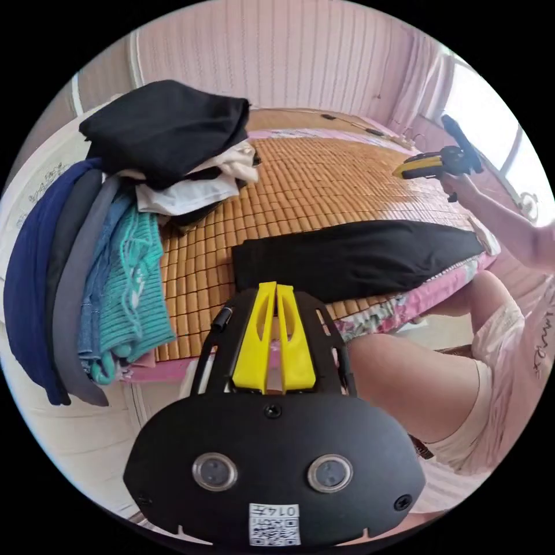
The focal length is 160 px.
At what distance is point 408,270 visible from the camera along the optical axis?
0.327 m

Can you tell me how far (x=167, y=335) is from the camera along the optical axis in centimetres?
21.3

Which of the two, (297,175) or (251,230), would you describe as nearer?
(251,230)

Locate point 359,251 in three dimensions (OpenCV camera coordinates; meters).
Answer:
(0.181, -0.069, 0.338)

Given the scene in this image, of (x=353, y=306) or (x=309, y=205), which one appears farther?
(x=309, y=205)

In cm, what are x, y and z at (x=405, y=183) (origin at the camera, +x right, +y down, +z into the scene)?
(57.0, -44.7, 51.8)

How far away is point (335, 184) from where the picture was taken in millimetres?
466

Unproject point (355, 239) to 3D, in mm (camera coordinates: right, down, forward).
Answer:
(179, -102, 351)

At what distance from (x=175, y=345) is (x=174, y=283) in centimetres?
13.5

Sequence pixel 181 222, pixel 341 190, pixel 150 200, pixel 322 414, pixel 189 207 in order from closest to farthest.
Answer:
pixel 322 414, pixel 150 200, pixel 189 207, pixel 181 222, pixel 341 190

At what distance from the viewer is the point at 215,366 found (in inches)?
2.50

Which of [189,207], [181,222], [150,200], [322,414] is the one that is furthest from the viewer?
[181,222]

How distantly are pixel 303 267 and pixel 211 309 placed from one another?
0.202m

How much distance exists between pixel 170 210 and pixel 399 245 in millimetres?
530

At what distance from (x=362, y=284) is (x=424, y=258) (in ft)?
0.830

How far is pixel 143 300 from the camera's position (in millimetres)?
206

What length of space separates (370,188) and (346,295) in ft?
1.477

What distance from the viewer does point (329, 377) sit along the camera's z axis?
61mm

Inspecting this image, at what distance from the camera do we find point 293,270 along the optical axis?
12.57 inches

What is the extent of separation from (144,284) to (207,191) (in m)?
0.238

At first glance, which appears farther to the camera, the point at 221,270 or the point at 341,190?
the point at 341,190

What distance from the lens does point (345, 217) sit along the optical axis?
1.312 ft

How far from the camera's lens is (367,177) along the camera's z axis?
506 mm
